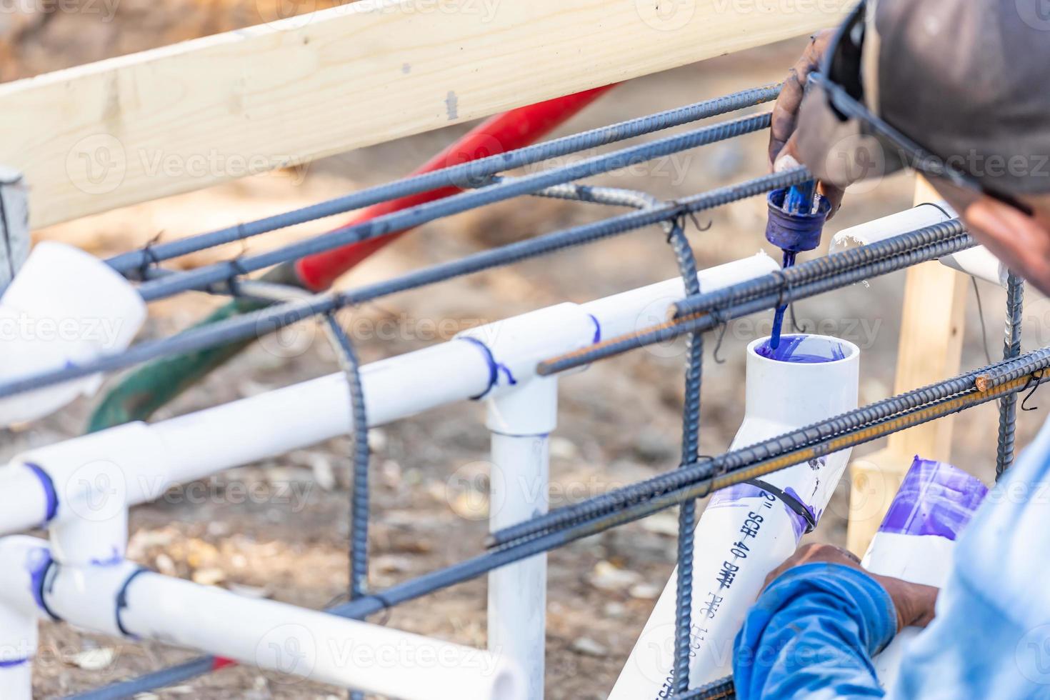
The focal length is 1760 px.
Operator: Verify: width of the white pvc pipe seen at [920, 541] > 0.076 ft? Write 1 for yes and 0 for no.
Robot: 1
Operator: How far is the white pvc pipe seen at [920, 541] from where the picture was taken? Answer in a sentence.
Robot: From where the picture was taken, the white pvc pipe seen at [920, 541] is about 3.7 ft away.
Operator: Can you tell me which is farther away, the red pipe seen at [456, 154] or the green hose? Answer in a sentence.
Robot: Of the red pipe seen at [456, 154] and the green hose, the one with the larger depth is the green hose.
